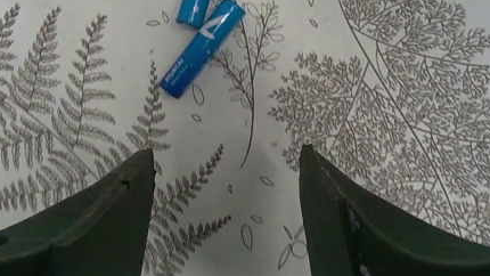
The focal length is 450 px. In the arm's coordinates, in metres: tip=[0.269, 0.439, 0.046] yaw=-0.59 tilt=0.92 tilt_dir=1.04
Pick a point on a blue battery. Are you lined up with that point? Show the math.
Blue battery: at (228, 13)
Where the gripper would land if it went straight down: (233, 154)
Gap right in the picture ≈ -0.001 m
Gap up in the picture ≈ 0.054 m
Picture right, in the arm's axes = (cos(yaw), sin(yaw)) = (cos(-0.59), sin(-0.59)) = (0.831, -0.556)
Picture up, in the arm's axes = (-sin(yaw), cos(yaw)) = (0.556, 0.831)
Move = gap right · picture right + gap up · picture up = -0.001 · (0.831, -0.556) + 0.054 · (0.556, 0.831) = (0.029, 0.045) m
New position = tip + move = (0.269, 0.439) + (0.029, 0.045) = (0.298, 0.484) m
Length of the move = √(0.029² + 0.045²) = 0.054 m
Lined up (within 0.02 m)? 0.054 ≥ 0.02, so no
